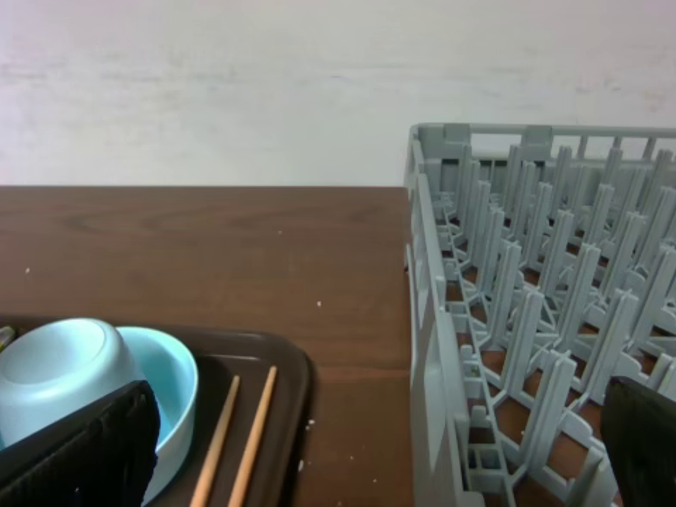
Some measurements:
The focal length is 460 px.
Depth-wise, along the approach, the black tray at pixel (230, 352) lies in front of the fingers by twenty-one centimetres.
The side of the gripper that the white cup at pixel (65, 365) is on is the left.
To reach the black tray at pixel (230, 352), the hand has to go left.
From the viewpoint of this photo, the white cup at pixel (65, 365) is twenty-one centimetres away.
